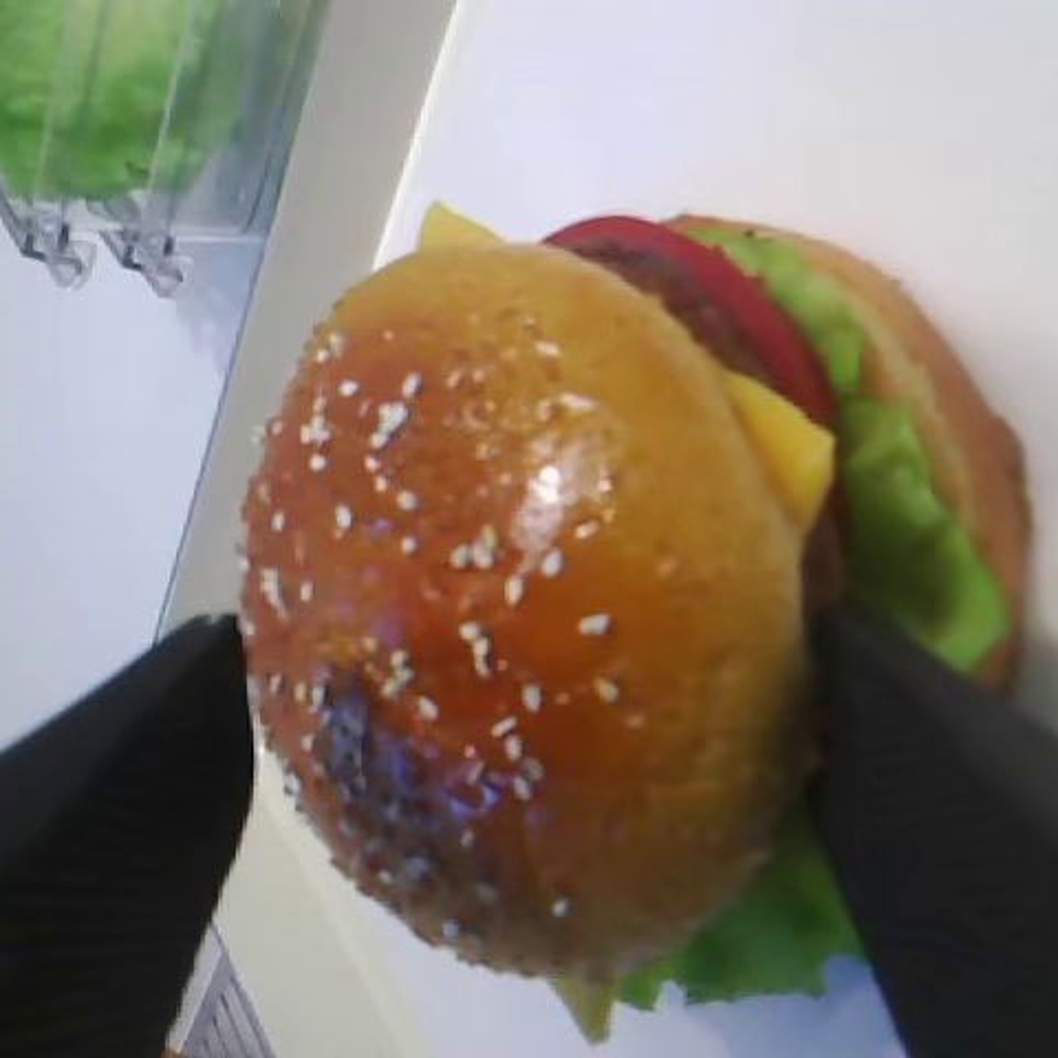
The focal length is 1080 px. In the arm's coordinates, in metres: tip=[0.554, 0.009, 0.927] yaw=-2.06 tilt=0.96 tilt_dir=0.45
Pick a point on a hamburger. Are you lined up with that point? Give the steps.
Hamburger: pixel (468, 574)
Going straight down, the gripper lands at: (523, 728)
Offset right in the image ≈ 0.015 m, after correcting for the viewing angle (in raw pixels, the point is left of the landing spot)
Offset up in the image ≈ 0.016 m
Image right, in the arm's axes = (cos(yaw), sin(yaw)) = (cos(-2.06), sin(-2.06)) = (-0.470, -0.883)
Image up, in the arm's axes = (-sin(yaw), cos(yaw)) = (0.883, -0.470)
Move = offset right * image right + offset up * image up = 0.015 * (-0.470, -0.883) + 0.016 * (0.883, -0.470) = (0.007, -0.021) m
New position = tip + move = (0.554, 0.009) + (0.007, -0.021) = (0.561, -0.012) m
Distance to move = sqrt(0.007^2 + (-0.021)^2) = 0.022 m
Lined up (within 0.02 m)? 0.022 >= 0.02, so no
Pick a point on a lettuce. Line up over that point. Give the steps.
Lettuce: pixel (909, 552)
Going straight down, the gripper lands at: (523, 728)
Offset right in the image ≈ 0.023 m
Offset up in the image ≈ 0.020 m
Image right, in the arm's axes = (cos(yaw), sin(yaw)) = (cos(-2.06), sin(-2.06)) = (-0.470, -0.883)
Image up, in the arm's axes = (-sin(yaw), cos(yaw)) = (0.883, -0.470)
Move = offset right * image right + offset up * image up = 0.023 * (-0.470, -0.883) + 0.020 * (0.883, -0.470) = (0.007, -0.030) m
New position = tip + move = (0.554, 0.009) + (0.007, -0.030) = (0.561, -0.021) m
Distance to move = sqrt(0.007^2 + (-0.030)^2) = 0.031 m
Already lined up (within 0.02 m)? 0.031 >= 0.02, so no
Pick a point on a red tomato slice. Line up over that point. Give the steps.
Red tomato slice: pixel (717, 276)
Going straight down, the gripper lands at: (523, 728)
Offset right in the image ≈ 0.009 m
Offset up in the image ≈ 0.055 m
Image right, in the arm's axes = (cos(yaw), sin(yaw)) = (cos(-2.06), sin(-2.06)) = (-0.470, -0.883)
Image up, in the arm's axes = (-sin(yaw), cos(yaw)) = (0.883, -0.470)
Move = offset right * image right + offset up * image up = 0.009 * (-0.470, -0.883) + 0.055 * (0.883, -0.470) = (0.044, -0.034) m
New position = tip + move = (0.554, 0.009) + (0.044, -0.034) = (0.598, -0.025) m
Distance to move = sqrt(0.044^2 + (-0.034)^2) = 0.056 m
Already lined up (within 0.02 m)? 0.056 >= 0.02, so no
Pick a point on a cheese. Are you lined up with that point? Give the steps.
Cheese: pixel (787, 441)
Going straight down, the gripper lands at: (523, 728)
Offset right in the image ≈ 0.029 m
Offset up in the image ≈ 0.030 m
Image right, in the arm's axes = (cos(yaw), sin(yaw)) = (cos(-2.06), sin(-2.06)) = (-0.470, -0.883)
Image up, in the arm's axes = (-sin(yaw), cos(yaw)) = (0.883, -0.470)
Move = offset right * image right + offset up * image up = 0.029 * (-0.470, -0.883) + 0.030 * (0.883, -0.470) = (0.013, -0.040) m
New position = tip + move = (0.554, 0.009) + (0.013, -0.040) = (0.567, -0.031) m
Distance to move = sqrt(0.013^2 + (-0.040)^2) = 0.042 m
Lined up (within 0.02 m)? 0.042 >= 0.02, so no
